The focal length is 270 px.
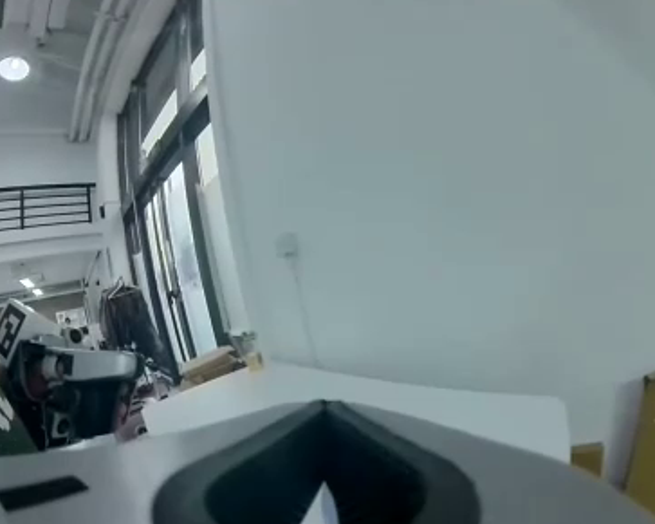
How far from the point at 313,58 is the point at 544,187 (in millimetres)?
888

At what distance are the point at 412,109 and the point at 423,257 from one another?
0.428 meters

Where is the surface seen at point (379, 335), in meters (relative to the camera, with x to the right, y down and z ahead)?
(0.170, 0.238, 0.860)

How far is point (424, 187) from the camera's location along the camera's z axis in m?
0.717

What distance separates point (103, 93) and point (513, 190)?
18.122 ft

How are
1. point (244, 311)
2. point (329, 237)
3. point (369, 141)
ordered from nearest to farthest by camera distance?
point (369, 141), point (329, 237), point (244, 311)

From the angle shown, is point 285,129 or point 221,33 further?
point 221,33

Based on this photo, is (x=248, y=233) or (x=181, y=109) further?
(x=181, y=109)

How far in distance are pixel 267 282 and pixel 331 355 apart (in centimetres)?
42.4

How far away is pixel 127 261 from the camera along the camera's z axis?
364.1cm

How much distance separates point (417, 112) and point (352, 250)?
463 mm

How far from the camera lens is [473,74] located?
58.8cm

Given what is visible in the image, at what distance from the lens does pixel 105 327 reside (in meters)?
2.703

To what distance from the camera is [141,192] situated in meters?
2.915

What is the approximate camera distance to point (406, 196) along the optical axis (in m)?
0.754

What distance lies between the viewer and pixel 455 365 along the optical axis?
28.04 inches

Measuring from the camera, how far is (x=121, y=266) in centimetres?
357.8

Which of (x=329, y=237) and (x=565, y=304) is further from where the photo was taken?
(x=329, y=237)

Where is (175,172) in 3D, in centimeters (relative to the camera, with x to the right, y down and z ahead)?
(-144.7, -85.7, 235.3)

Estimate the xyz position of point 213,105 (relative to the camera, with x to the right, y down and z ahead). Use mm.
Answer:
(-617, -848, 1306)

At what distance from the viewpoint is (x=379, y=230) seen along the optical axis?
0.821m

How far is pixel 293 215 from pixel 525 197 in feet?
2.545

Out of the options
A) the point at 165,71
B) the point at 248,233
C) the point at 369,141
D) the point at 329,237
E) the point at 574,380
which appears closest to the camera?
the point at 574,380
